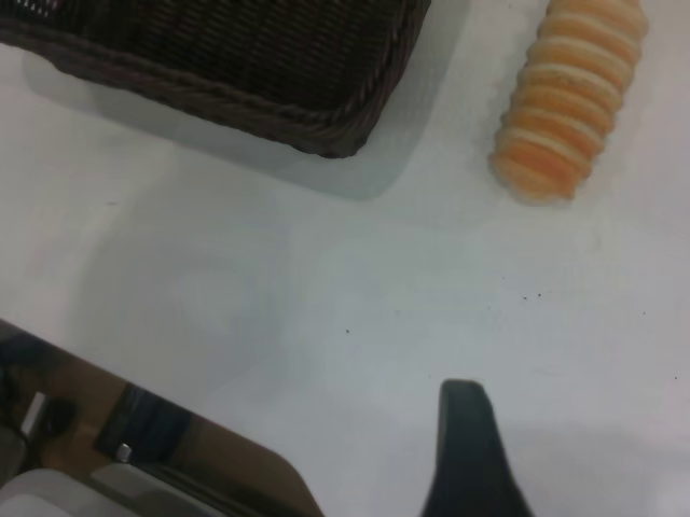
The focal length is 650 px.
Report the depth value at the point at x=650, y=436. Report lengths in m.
0.371 m
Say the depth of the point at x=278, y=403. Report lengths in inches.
16.1 in
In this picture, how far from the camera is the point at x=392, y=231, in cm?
42.5 cm
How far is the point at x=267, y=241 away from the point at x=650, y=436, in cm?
25.7 cm
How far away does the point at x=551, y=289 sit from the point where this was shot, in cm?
40.0 cm
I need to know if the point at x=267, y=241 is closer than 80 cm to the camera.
Yes
